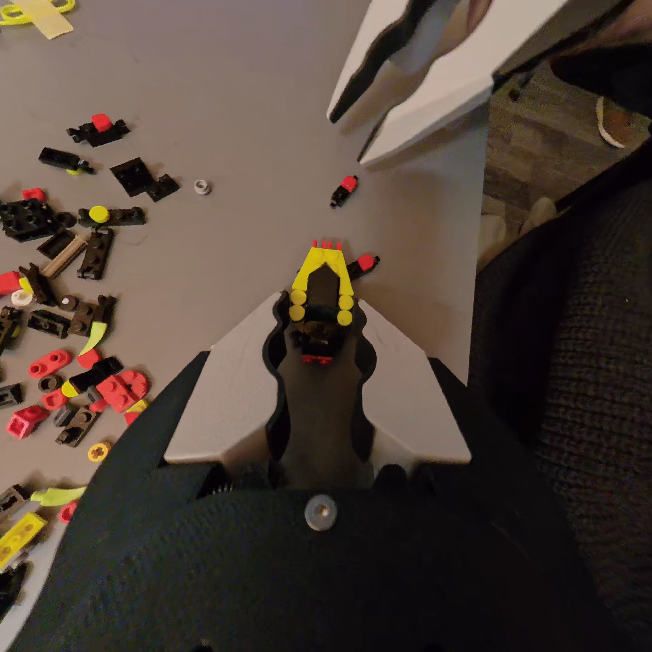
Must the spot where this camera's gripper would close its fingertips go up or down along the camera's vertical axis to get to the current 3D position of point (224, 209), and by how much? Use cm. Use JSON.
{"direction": "up", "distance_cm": 5.3}

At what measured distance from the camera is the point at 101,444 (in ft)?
0.39

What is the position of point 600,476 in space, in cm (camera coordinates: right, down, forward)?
(11.3, 6.2, 11.3)

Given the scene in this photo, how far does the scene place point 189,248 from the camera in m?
0.15

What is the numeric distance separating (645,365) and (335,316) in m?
0.14

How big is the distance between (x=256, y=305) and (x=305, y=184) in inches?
3.32

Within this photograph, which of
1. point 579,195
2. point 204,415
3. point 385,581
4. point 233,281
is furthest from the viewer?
point 579,195

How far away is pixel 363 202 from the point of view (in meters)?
0.18

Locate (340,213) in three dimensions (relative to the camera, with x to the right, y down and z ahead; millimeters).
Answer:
(9, -71, 172)

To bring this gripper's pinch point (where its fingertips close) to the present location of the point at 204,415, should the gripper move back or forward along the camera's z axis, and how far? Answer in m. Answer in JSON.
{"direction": "back", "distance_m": 0.080}

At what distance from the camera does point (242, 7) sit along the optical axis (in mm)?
191

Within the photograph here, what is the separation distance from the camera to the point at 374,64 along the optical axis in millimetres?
137

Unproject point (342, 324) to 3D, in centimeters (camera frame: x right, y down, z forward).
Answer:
(0.8, -0.1, 13.5)

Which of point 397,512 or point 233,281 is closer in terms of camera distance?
point 397,512

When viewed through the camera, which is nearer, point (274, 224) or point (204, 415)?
point (204, 415)

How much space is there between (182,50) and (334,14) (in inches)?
4.70

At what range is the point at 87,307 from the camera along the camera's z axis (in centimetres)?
13.0

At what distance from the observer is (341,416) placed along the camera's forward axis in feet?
0.48

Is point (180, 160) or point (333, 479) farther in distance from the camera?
point (180, 160)

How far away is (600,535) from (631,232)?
0.15 m

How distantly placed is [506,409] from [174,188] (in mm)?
227

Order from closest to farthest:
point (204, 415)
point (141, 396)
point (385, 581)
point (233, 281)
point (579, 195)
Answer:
point (385, 581), point (204, 415), point (141, 396), point (233, 281), point (579, 195)

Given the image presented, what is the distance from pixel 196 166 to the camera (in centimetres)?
16.1

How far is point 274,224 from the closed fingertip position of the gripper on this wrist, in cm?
5.5

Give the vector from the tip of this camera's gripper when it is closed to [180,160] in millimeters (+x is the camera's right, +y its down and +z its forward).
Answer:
(-85, -82, 7)

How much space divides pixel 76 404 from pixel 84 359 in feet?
0.07

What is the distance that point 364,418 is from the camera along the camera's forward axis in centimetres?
7.3
